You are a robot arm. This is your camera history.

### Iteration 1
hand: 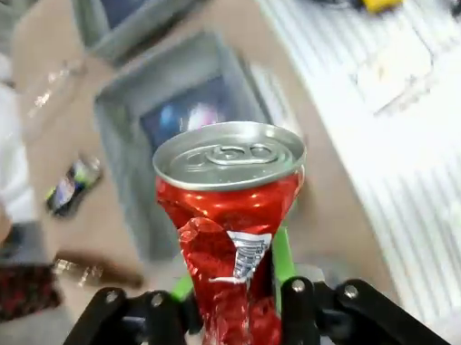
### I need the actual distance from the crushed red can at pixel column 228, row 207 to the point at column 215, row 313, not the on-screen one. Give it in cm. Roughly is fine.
4 cm.

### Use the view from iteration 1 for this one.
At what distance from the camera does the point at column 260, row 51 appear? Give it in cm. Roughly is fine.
49 cm.

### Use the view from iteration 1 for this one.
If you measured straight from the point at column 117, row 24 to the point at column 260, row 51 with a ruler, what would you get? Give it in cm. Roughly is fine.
30 cm.


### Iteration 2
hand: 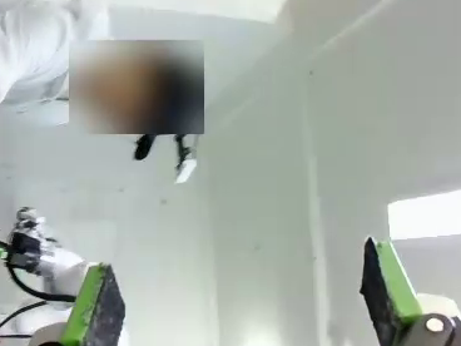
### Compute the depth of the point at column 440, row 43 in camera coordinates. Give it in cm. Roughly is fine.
155 cm.

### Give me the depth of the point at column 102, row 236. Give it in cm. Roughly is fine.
385 cm.

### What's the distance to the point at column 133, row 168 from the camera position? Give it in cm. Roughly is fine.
405 cm.

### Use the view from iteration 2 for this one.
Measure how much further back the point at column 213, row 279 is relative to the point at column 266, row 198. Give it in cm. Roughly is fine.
93 cm.

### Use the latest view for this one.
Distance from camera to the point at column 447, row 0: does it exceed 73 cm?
Yes.

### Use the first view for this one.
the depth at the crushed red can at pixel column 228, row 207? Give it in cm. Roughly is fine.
11 cm.

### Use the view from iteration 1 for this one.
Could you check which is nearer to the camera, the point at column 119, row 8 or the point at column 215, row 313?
The point at column 215, row 313.

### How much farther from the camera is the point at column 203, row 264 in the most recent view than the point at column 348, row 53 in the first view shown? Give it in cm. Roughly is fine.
347 cm.

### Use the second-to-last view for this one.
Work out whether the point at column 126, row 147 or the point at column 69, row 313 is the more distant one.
The point at column 69, row 313.

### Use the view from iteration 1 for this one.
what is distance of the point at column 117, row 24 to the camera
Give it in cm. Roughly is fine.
58 cm.

